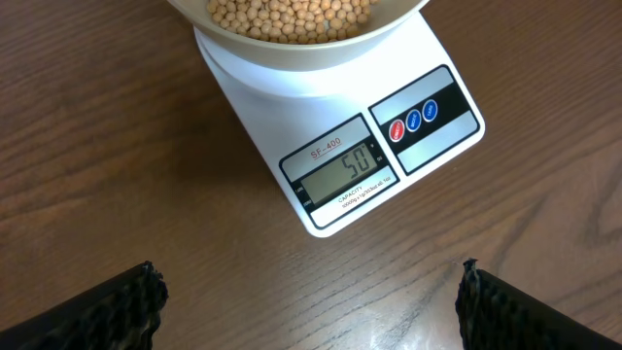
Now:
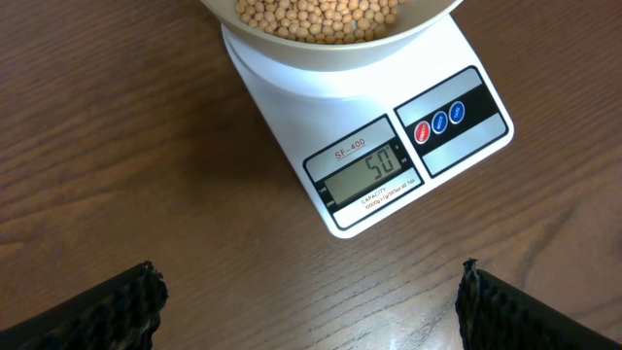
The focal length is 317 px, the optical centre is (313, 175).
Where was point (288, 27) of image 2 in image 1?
[260, 27]
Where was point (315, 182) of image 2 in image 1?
[291, 182]
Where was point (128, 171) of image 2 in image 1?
[100, 175]
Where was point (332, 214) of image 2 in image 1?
[310, 213]
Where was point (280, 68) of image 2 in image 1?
[253, 68]
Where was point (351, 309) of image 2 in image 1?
[331, 308]
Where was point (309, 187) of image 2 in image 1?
[286, 187]
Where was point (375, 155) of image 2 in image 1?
[351, 153]
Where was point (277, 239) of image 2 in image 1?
[255, 240]
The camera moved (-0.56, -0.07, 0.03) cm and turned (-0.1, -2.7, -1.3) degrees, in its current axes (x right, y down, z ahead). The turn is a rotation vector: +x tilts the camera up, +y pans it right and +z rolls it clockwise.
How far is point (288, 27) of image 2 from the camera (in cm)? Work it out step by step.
Same point in image 1: (260, 27)
Lens distortion: small
Without the rotation = (260, 27) rotated by (0.1, 2.7, 1.3) degrees = (279, 26)
Parallax in x = 279 - 288 = -9 px, too small to triangulate
Estimated depth ≈ 19.6 cm
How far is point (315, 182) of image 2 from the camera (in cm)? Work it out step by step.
Same point in image 1: (291, 182)
Lens distortion: small
Without the rotation = (291, 182) rotated by (0.1, 2.7, 1.3) degrees = (306, 181)
Parallax in x = 306 - 315 = -9 px, too small to triangulate
Estimated depth ≈ 21.2 cm
